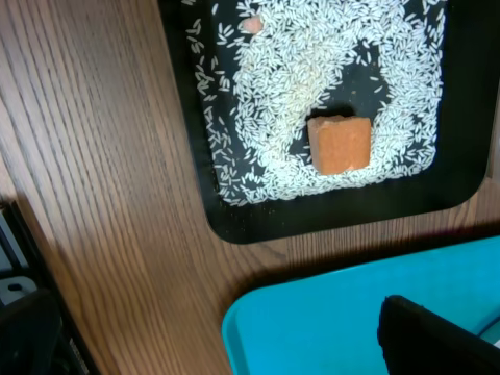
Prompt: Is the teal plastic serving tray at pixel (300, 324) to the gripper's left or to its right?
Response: Right.

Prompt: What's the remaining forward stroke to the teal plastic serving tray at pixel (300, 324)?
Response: 0.162 m.

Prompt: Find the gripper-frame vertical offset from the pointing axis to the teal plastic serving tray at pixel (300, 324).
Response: 0.186 m down.

